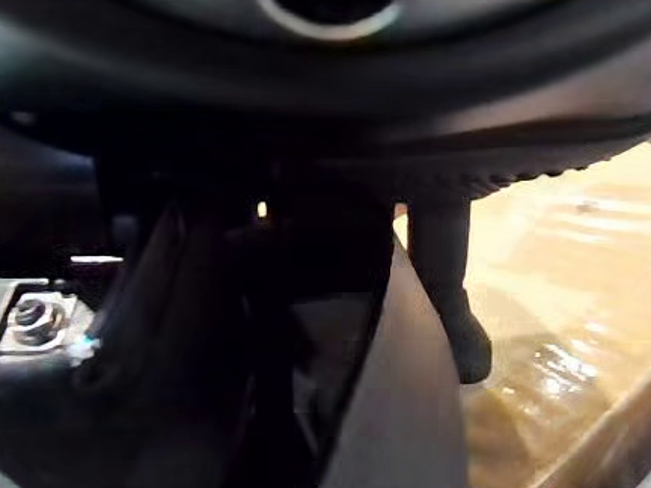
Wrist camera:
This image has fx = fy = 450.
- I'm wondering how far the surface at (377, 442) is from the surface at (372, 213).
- ~3.3 centimeters
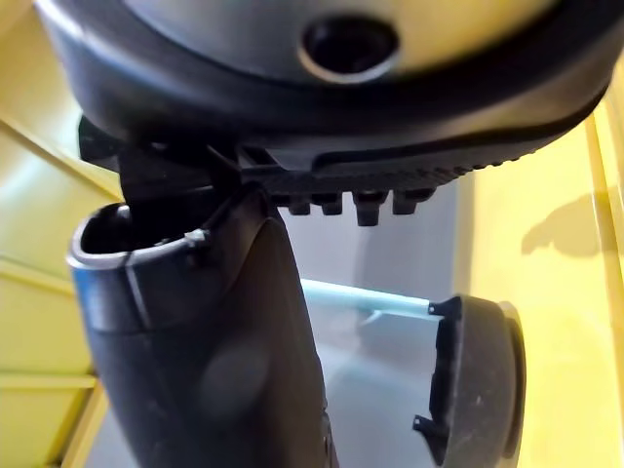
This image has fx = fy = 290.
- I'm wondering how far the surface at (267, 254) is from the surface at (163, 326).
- ~2.4 centimeters
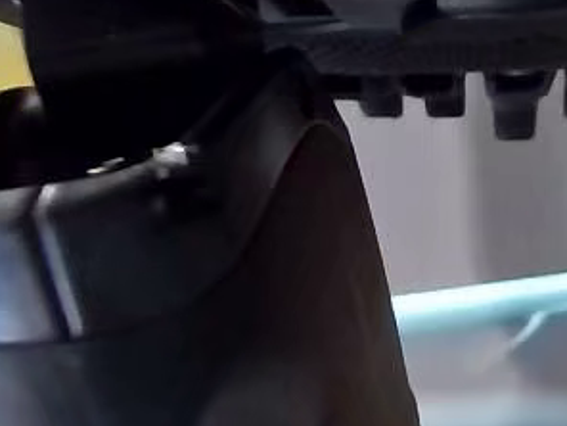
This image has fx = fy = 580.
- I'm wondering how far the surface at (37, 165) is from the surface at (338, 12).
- ~3.8 centimeters
